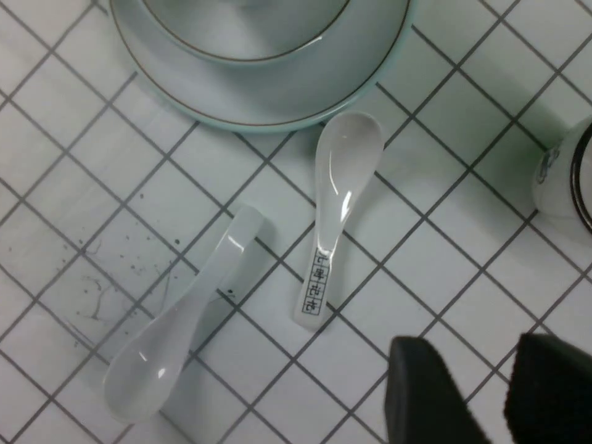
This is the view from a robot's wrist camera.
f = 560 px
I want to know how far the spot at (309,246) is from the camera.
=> The spot at (309,246) sits about 35.0 centimeters away.
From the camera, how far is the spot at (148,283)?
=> I'd estimate 34.6 centimeters.
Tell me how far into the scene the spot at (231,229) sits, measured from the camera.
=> It's roughly 34.6 centimeters from the lens.
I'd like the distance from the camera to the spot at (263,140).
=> Looks like 34.9 centimeters.
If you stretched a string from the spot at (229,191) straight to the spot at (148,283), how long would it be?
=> Looks like 7.7 centimeters.
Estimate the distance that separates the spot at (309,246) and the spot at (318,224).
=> Around 1.6 centimeters.
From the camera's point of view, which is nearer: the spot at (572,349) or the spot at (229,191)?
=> The spot at (572,349) is closest.
